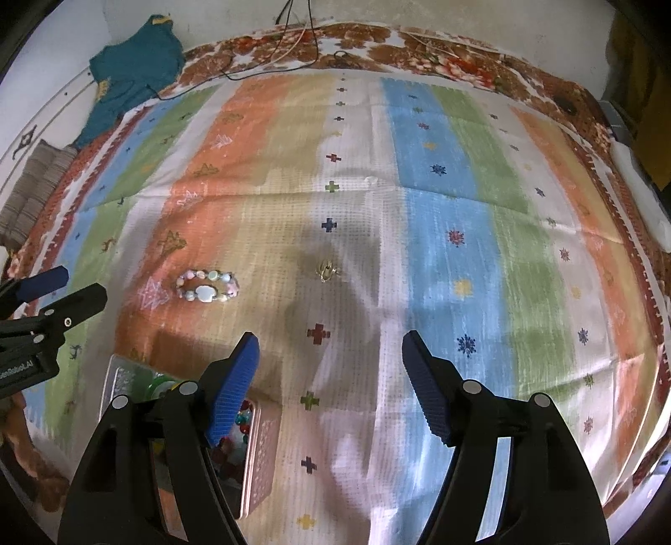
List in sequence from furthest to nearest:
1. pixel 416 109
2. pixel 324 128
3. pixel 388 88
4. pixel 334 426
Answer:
pixel 388 88 > pixel 416 109 > pixel 324 128 > pixel 334 426

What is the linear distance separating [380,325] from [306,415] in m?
0.100

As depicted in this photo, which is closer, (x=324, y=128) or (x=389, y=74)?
(x=324, y=128)

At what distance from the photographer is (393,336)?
0.216 metres

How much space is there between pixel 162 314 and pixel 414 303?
259mm

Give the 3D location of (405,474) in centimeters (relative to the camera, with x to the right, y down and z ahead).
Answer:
(5.8, 16.5, 15.8)

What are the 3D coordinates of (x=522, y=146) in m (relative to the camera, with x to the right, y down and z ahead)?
(0.366, -0.249, 0.357)

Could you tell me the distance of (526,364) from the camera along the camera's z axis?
19.7 cm

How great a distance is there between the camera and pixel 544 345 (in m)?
0.204

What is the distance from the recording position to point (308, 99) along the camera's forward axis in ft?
1.300

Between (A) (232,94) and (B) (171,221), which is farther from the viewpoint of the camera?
(A) (232,94)

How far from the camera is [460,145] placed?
340 millimetres

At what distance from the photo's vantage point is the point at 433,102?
0.405m

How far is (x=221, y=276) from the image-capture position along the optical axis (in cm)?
24.4

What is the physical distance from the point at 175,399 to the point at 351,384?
0.495ft

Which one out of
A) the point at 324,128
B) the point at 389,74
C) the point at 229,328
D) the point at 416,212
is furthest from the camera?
the point at 389,74

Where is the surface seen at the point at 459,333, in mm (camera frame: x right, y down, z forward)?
(117, 56, 217)

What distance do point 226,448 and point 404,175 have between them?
354 mm

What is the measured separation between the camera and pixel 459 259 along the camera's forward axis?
0.250m

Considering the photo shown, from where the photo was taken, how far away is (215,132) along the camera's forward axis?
0.363 metres

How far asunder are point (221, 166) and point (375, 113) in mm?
262

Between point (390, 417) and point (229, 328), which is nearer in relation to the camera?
point (390, 417)
